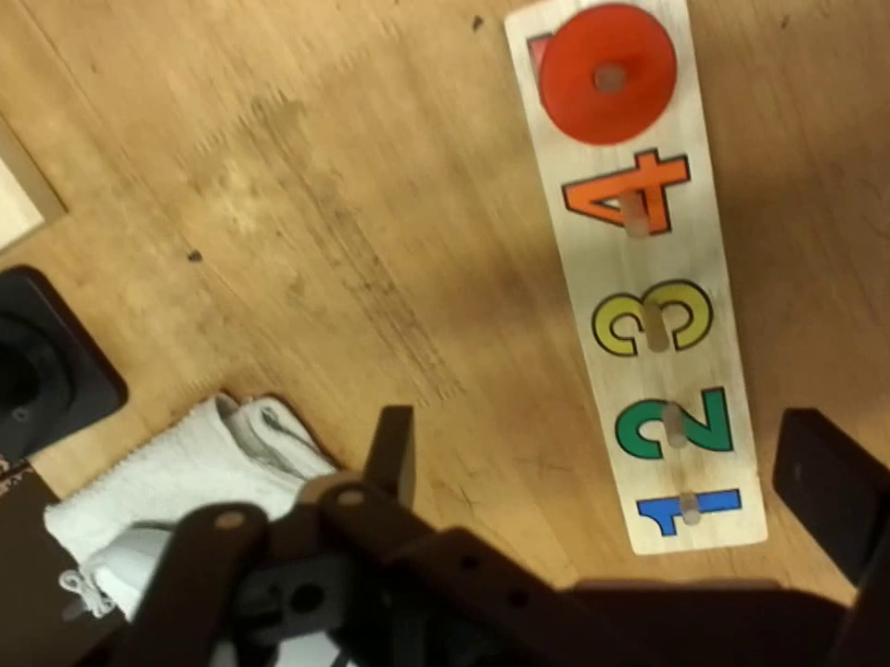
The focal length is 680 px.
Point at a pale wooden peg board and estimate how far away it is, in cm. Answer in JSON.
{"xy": [615, 258], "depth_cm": 24.5}
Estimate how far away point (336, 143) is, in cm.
24.6
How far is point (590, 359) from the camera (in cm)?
26.3
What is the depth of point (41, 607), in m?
0.579
